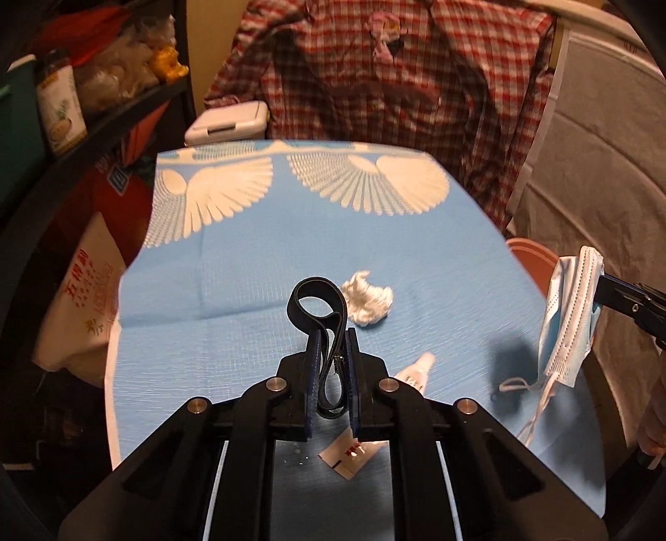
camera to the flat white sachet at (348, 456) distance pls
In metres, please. About 0.143 metres
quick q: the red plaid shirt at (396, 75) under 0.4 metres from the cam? No
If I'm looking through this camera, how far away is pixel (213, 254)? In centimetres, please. About 23.5 centimetres
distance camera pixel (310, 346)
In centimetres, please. About 10.2 centimetres
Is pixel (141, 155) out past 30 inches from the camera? No
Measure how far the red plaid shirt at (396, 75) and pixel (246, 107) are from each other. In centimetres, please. About 39.3 centimetres
